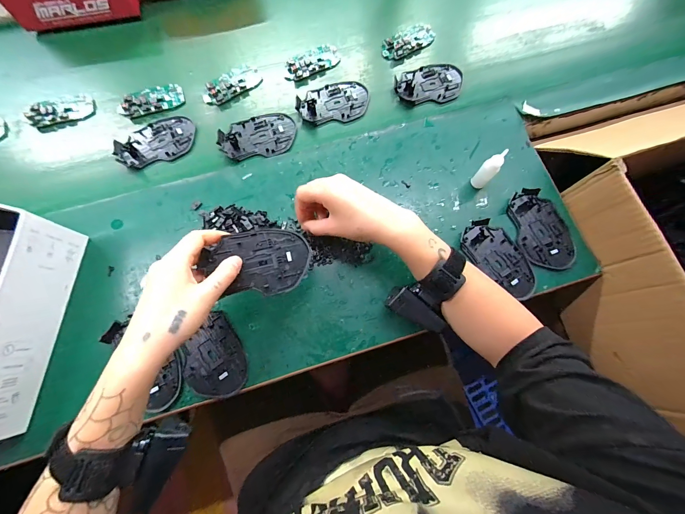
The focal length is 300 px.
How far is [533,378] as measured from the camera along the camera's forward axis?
29.8 centimetres

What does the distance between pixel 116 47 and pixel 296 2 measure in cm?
31.9

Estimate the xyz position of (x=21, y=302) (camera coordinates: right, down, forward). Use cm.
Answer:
(-34.3, 4.9, 31.9)

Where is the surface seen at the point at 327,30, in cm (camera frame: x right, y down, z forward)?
(-2.7, -39.4, 51.9)

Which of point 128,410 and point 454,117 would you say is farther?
point 454,117

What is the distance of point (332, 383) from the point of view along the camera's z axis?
59.8cm

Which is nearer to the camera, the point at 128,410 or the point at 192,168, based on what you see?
the point at 128,410

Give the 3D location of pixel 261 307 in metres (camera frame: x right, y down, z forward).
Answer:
(-0.105, 0.065, 0.385)

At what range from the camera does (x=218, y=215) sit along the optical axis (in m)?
0.403

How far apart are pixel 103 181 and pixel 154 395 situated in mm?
309

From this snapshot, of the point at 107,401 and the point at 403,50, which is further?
the point at 403,50

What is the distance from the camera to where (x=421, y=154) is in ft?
1.462

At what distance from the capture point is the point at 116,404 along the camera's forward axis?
0.241m

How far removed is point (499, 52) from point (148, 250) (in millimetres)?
639

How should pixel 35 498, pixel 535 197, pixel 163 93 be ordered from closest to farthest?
pixel 35 498, pixel 535 197, pixel 163 93

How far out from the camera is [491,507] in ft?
0.779

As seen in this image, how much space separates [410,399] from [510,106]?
0.486 metres

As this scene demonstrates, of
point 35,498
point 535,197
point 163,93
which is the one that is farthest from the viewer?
point 163,93

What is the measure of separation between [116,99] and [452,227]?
558mm

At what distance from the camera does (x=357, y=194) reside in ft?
1.120

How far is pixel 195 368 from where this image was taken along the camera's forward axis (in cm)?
36.1

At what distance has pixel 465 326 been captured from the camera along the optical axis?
1.145ft

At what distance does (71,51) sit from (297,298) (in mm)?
581
